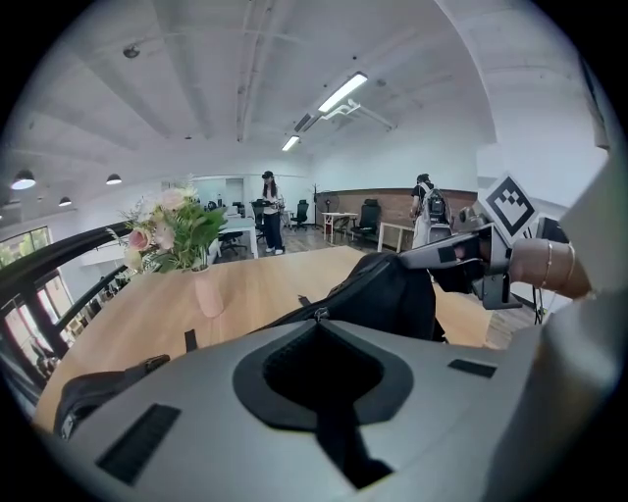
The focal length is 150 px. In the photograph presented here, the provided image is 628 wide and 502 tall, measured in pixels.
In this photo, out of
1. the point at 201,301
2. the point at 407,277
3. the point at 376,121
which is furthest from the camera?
the point at 376,121

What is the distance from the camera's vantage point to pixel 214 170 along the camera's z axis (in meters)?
4.27

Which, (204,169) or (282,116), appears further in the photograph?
(204,169)

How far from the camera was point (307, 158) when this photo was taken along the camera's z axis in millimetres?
5231

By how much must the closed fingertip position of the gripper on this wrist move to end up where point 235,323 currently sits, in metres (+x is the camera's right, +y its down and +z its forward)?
(-0.197, 0.123, 0.197)

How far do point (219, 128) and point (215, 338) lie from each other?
18.855 feet

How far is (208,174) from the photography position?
4.23 m

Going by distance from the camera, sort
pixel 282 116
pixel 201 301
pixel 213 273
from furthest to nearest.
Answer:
pixel 282 116 → pixel 213 273 → pixel 201 301

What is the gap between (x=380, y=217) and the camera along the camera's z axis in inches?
130.84

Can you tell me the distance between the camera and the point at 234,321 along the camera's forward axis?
31.3 cm

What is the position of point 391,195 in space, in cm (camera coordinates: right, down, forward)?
(170.0, -119.8, 295.3)

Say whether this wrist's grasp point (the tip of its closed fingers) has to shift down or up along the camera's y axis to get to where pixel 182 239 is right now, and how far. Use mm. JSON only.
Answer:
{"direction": "up", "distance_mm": 71}

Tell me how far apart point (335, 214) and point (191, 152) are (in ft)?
17.77

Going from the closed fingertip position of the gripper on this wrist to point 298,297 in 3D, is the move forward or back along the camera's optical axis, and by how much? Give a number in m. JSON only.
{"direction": "forward", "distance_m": 0.310}

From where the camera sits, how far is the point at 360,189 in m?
3.66

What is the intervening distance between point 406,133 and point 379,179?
46.29 inches

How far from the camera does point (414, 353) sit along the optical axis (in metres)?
0.05

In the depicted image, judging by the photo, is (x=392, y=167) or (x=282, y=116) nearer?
(x=392, y=167)

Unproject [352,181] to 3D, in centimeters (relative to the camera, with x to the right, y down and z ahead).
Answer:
(106.8, -188.1, 381.5)

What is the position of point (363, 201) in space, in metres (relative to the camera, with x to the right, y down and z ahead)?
(1.299, -1.270, 3.681)

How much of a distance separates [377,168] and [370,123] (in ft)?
3.75

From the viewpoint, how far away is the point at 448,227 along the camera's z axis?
131.0 cm

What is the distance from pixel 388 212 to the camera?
310.8 cm

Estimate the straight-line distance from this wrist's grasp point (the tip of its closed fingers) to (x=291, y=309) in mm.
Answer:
287

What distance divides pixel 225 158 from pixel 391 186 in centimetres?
536.9

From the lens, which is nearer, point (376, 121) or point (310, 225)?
point (376, 121)

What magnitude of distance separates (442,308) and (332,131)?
4.88m
